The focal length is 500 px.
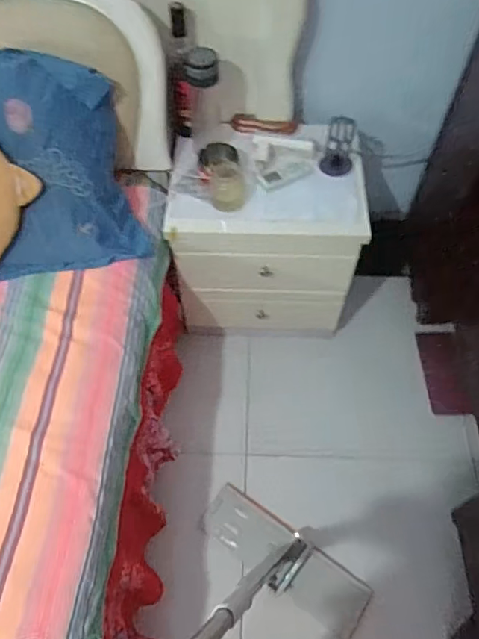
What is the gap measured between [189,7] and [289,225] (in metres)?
0.500

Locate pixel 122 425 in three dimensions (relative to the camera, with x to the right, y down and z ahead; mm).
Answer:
(-216, 196, 917)

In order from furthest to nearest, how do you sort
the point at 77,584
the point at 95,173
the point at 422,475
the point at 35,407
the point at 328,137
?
1. the point at 422,475
2. the point at 328,137
3. the point at 95,173
4. the point at 35,407
5. the point at 77,584

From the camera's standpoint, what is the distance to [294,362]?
4.940 feet

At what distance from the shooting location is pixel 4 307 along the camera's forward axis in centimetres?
100.8

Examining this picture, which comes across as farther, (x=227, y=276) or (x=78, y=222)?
(x=227, y=276)

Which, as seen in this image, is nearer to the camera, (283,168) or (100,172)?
(100,172)

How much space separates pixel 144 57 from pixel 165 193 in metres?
0.284

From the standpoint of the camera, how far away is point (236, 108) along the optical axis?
1.204 meters

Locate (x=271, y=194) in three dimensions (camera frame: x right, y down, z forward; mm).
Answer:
(75, -288, 1144)

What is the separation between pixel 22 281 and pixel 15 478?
41.7cm

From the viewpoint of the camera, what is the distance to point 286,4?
3.467 ft

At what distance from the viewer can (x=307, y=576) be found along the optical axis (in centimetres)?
113.6

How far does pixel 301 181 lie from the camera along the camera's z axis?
1174 millimetres

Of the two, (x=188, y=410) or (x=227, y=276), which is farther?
(x=188, y=410)

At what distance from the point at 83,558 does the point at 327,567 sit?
0.604 meters

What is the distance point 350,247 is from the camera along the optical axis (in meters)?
1.139

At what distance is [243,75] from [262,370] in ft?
2.598

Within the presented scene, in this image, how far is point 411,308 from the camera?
1.511 meters

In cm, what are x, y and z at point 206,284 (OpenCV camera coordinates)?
(-8.5, -8.9, 127.3)

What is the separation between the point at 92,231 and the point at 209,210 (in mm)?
273

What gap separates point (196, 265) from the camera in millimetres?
1207

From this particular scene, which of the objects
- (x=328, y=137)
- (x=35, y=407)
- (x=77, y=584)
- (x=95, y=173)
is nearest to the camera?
(x=77, y=584)
